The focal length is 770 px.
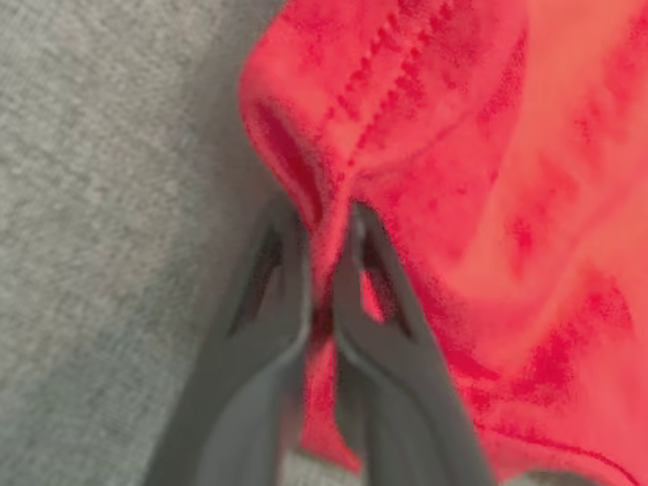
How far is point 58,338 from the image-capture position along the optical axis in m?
0.089

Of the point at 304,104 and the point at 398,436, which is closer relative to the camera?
the point at 398,436

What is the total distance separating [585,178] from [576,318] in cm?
2.7

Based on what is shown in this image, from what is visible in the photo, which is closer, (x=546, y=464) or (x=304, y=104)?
(x=304, y=104)

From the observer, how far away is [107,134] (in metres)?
0.092

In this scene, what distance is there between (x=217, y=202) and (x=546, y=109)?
0.247 ft

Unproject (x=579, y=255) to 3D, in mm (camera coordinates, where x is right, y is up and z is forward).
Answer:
(48, -2, 149)

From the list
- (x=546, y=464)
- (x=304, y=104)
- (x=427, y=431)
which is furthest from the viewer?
(x=546, y=464)

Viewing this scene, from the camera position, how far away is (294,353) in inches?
3.12

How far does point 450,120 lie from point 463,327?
1.30 inches

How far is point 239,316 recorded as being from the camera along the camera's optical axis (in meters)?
0.085

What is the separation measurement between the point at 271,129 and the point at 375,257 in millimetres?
22

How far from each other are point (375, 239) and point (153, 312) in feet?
0.095

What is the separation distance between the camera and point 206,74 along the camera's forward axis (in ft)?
0.328

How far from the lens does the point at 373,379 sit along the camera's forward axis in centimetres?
7.8

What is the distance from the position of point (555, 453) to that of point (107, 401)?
0.080 metres

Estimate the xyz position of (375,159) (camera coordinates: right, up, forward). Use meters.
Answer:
(0.007, 0.011, 0.105)

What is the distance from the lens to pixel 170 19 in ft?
0.316

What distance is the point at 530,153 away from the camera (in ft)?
0.468

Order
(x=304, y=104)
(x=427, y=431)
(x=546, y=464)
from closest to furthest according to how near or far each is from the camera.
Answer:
(x=427, y=431), (x=304, y=104), (x=546, y=464)

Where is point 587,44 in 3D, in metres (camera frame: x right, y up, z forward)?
(0.054, 0.041, 0.158)

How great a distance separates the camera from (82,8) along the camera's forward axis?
0.089m
